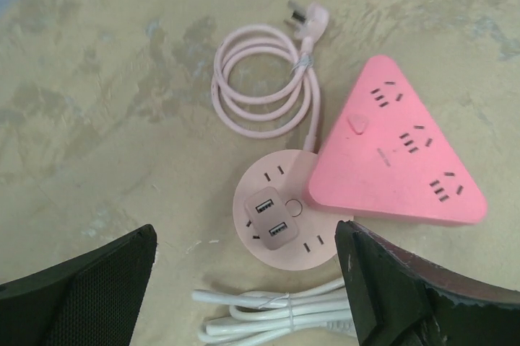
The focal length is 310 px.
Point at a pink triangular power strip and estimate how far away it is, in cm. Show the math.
Position in the image: (391, 174)
Endpoints: (393, 218), (412, 87)
Apparent span = sqrt((412 - 393)^2 + (218 - 87)^2) = 132 px
Actual span ≈ 10.4 cm
Depth = focal length * actual span / apparent span = 310 * 10.4 / 132 = 24.4 cm
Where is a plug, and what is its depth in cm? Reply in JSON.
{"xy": [308, 21], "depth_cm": 28.7}
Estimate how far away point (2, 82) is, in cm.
30.8
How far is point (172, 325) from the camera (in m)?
0.27
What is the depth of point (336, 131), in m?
0.23
